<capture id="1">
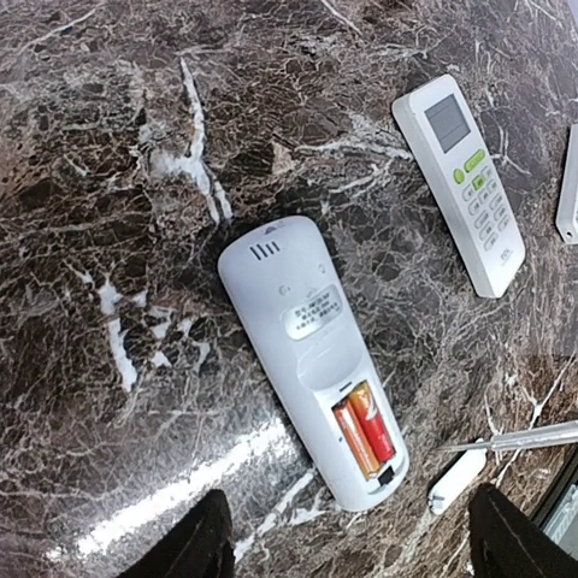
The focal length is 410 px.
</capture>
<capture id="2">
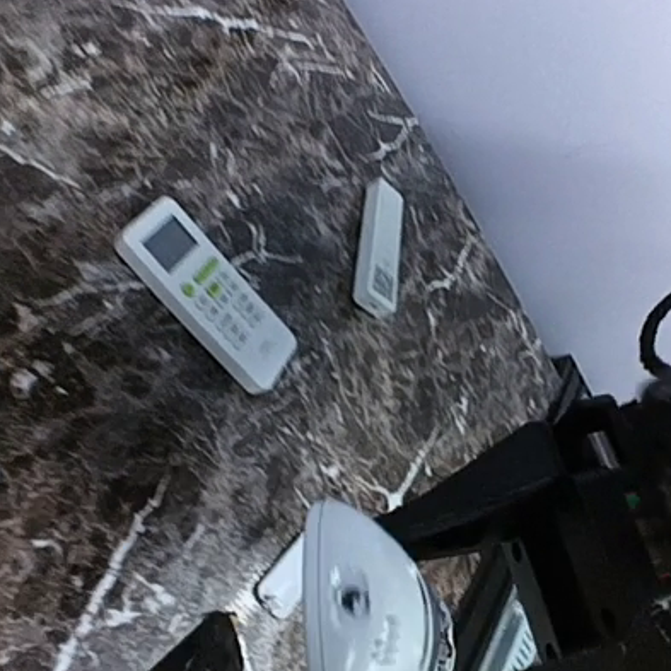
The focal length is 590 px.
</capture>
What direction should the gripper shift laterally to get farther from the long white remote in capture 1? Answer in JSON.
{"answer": "left"}
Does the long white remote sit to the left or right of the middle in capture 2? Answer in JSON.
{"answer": "left"}
